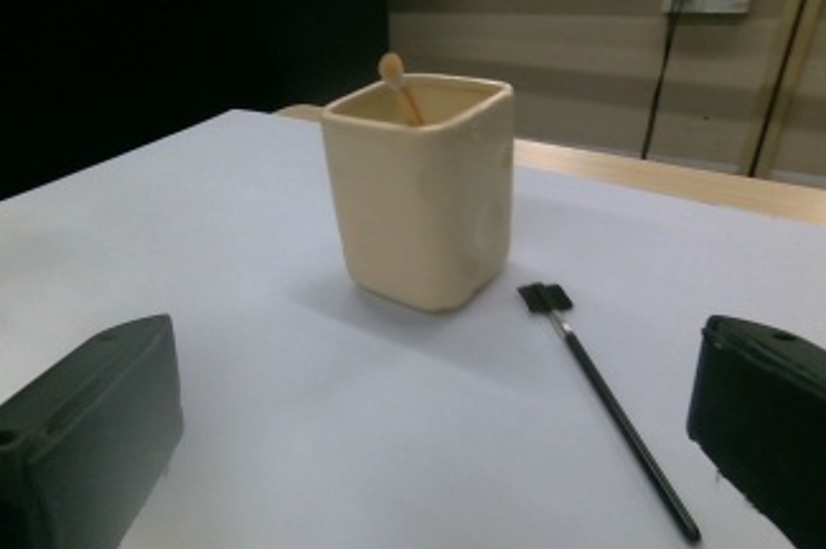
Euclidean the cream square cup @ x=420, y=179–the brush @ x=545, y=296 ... 10.5 centimetres
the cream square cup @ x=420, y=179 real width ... 9.8 centimetres
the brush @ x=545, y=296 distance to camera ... 31.3 centimetres
